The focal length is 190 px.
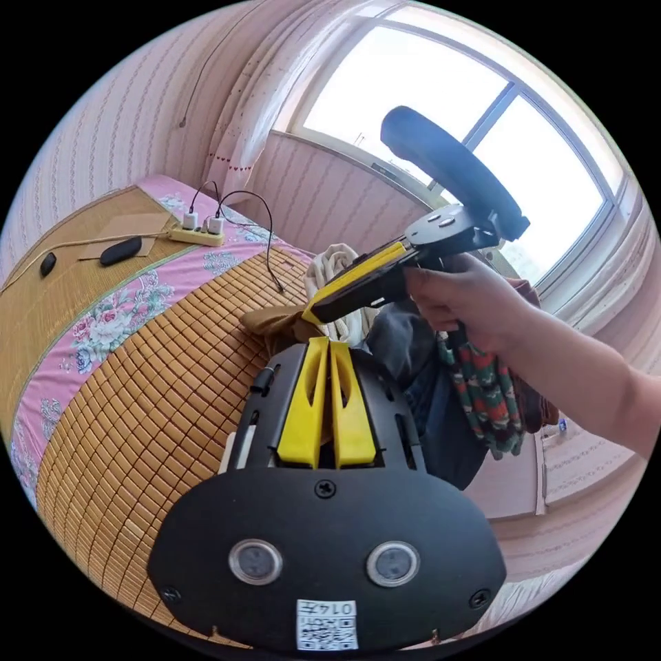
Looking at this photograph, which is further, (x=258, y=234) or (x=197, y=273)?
(x=258, y=234)

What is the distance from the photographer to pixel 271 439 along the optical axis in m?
0.063

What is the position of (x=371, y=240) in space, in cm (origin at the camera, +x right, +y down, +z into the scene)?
(21.6, -53.8, 98.7)

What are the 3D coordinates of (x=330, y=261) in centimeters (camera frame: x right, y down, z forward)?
(-0.5, -14.4, 35.4)

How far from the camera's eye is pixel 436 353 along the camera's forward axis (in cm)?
28.6

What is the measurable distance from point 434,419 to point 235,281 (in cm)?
53.0

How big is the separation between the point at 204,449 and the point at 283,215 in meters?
1.263

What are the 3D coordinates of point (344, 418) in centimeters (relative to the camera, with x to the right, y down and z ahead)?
(0.5, 3.2, 7.3)

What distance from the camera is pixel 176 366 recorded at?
11.37 inches

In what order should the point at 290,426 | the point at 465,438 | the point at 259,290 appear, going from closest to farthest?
the point at 290,426 → the point at 465,438 → the point at 259,290

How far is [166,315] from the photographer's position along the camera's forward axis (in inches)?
12.84

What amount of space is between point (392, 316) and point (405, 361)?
0.070 metres

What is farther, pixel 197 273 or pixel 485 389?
pixel 197 273

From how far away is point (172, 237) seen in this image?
425mm

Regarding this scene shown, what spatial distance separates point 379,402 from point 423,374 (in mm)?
230

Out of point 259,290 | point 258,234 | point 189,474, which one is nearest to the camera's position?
point 189,474

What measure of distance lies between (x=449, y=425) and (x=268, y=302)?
46.6 cm

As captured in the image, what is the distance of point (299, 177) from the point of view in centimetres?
89.3

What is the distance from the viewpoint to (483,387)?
241 millimetres

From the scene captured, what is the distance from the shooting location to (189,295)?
0.378 m

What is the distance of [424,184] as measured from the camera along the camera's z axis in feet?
2.671

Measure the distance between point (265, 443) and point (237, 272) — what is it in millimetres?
527

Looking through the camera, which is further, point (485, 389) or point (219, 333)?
point (219, 333)
